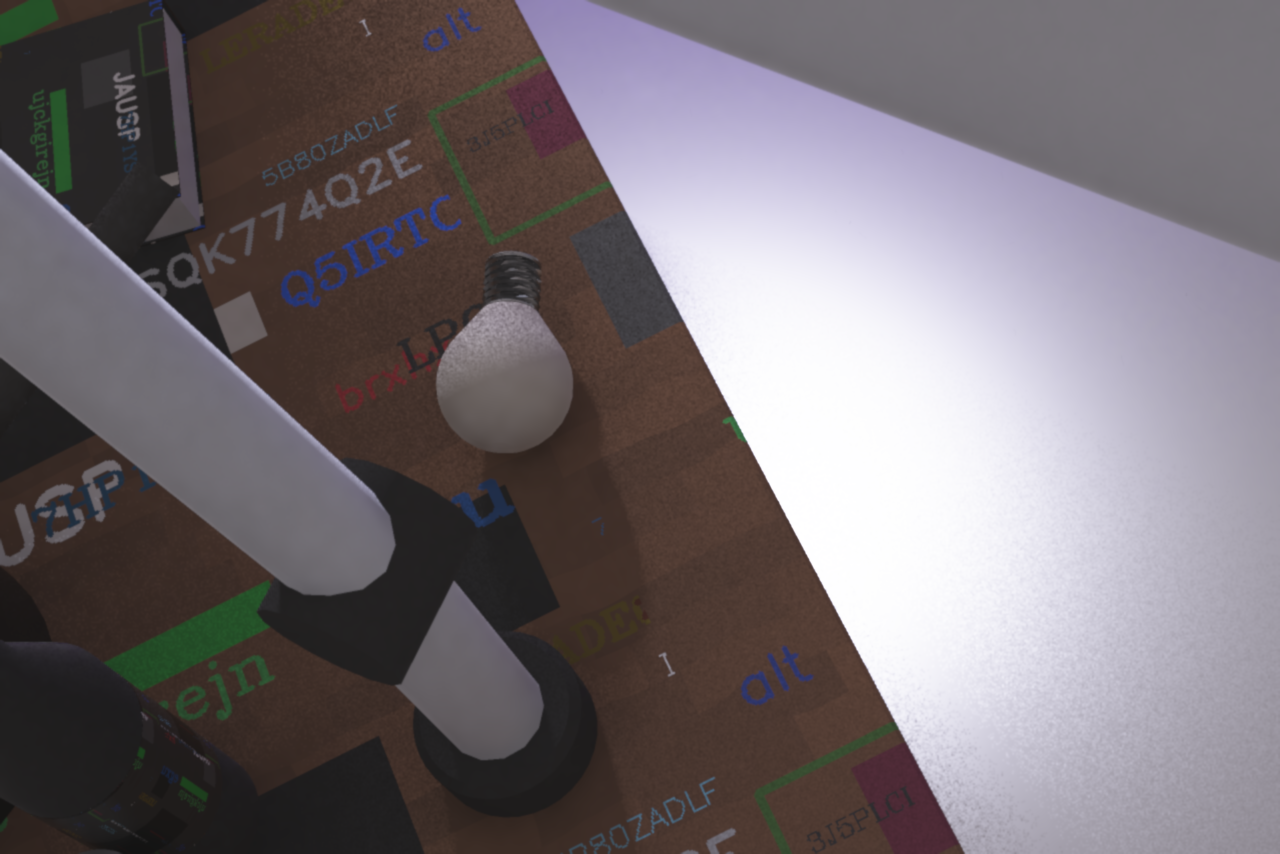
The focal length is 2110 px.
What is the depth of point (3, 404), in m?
0.88
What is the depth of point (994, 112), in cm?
25.8
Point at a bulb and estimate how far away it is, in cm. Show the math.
Location: (506, 364)
Edges: (461, 331), (572, 382)
Size in pixels = sqrt((572 - 461)^2 + (382 - 331)^2) = 122 px
Actual size: about 5.2 cm
Depth = focal length * actual size / size in pixels = 2110 * 5.2 / 122 = 89.9 cm
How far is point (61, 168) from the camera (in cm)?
101.6
